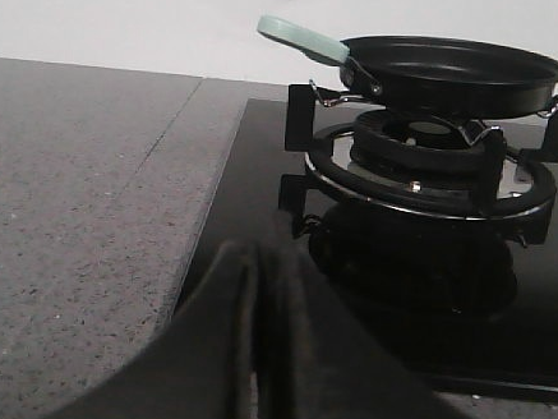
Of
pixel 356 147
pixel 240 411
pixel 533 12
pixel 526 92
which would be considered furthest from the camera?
pixel 533 12

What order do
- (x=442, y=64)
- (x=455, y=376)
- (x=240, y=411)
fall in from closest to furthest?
(x=240, y=411) → (x=455, y=376) → (x=442, y=64)

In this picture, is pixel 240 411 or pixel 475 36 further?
pixel 475 36

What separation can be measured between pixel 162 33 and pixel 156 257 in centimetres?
43.6

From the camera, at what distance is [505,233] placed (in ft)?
1.27

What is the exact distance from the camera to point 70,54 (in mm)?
713

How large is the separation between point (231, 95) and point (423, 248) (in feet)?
1.16

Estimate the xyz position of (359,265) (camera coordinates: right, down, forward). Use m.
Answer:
(0.042, 0.029, 0.335)

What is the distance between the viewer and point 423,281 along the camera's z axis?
0.33 m

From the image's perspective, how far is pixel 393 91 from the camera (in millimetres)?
397

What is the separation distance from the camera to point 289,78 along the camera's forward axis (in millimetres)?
719

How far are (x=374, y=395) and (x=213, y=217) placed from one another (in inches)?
12.12

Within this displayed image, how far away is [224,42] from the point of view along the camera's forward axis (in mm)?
702

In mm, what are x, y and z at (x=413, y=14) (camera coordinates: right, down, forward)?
(150, -217, 684)

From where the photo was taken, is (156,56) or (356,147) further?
(156,56)

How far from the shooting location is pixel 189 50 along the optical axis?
707 mm

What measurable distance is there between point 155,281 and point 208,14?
1.497 feet

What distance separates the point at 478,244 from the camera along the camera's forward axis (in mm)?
369

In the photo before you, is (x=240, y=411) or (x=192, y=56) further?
(x=192, y=56)

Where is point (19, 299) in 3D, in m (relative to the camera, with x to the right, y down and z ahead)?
(-0.117, 0.040, 0.288)

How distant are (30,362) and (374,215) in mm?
218

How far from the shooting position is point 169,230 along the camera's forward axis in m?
0.36

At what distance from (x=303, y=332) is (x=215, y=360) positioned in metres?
0.01
